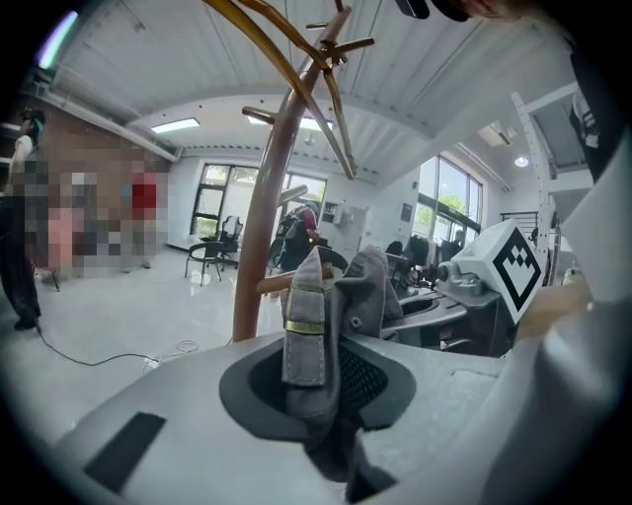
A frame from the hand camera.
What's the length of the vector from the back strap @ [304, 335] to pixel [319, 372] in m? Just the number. 0.02
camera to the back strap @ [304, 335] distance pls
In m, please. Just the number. 0.08
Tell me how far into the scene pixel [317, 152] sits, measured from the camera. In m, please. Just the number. 2.92
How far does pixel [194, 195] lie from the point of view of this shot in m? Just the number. 3.15
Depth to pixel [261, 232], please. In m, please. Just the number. 0.16
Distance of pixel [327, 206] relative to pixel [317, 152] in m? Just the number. 1.26
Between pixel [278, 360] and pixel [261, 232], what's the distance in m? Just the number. 0.13
